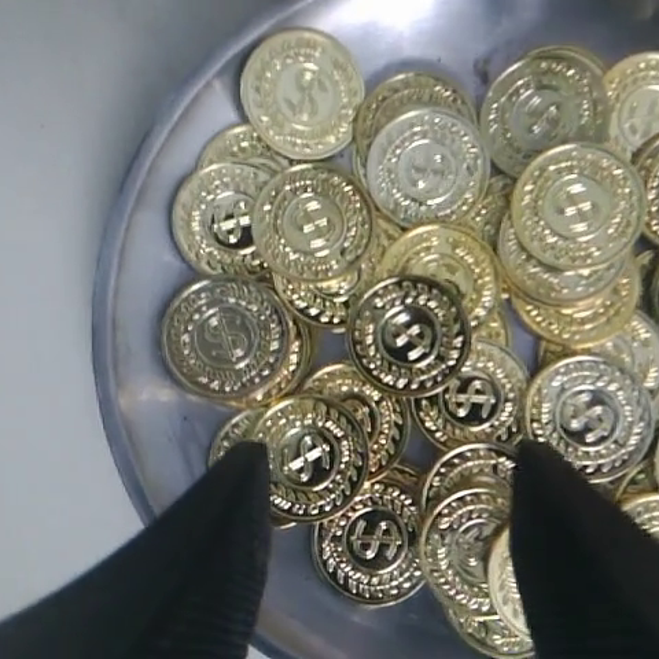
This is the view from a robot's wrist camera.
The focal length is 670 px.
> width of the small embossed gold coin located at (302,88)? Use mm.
Just about 34 millimeters.
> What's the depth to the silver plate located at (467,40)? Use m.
Somewhere near 0.194 meters.
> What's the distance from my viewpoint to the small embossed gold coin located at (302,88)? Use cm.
Its depth is about 18.8 centimeters.
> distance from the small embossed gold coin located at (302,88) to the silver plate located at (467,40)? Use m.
0.049 meters or so.
